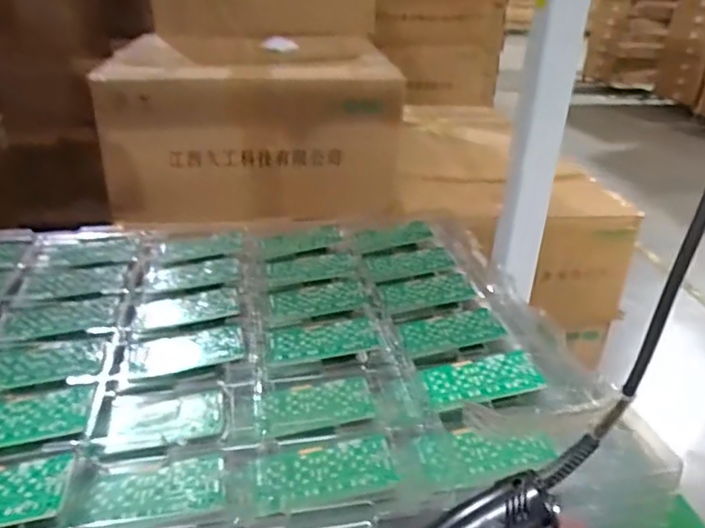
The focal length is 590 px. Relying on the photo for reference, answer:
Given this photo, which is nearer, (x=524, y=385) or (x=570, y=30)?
(x=524, y=385)

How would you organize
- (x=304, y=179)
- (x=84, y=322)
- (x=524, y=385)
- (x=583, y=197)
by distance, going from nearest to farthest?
(x=524, y=385)
(x=84, y=322)
(x=304, y=179)
(x=583, y=197)

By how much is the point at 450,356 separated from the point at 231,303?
212 mm

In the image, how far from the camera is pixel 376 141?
108.0cm

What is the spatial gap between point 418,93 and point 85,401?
2.017 m

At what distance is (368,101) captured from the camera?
40.75 inches

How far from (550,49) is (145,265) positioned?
464 millimetres

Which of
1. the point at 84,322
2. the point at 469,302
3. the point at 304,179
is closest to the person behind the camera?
the point at 84,322

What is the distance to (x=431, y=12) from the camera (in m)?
2.111

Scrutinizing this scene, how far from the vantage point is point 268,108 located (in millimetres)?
1029

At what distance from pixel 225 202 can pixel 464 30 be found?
1.464 metres

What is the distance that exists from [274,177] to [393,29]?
1.207 metres

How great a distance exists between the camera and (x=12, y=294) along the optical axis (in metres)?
0.576

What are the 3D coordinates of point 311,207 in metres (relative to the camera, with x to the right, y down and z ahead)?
(-0.081, -0.111, 1.154)

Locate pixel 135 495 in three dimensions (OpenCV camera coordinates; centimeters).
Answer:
(-14.0, 14.9, 37.9)

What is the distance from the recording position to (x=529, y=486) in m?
0.333

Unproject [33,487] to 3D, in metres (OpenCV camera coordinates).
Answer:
(-0.194, 0.136, 0.359)

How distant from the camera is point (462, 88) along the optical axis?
7.522ft

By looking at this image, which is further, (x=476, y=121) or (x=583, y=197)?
(x=476, y=121)

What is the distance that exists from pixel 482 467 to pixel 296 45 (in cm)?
116.6

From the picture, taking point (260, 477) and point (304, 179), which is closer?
point (260, 477)

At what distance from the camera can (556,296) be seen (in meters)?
1.344

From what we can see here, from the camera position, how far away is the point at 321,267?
636 millimetres
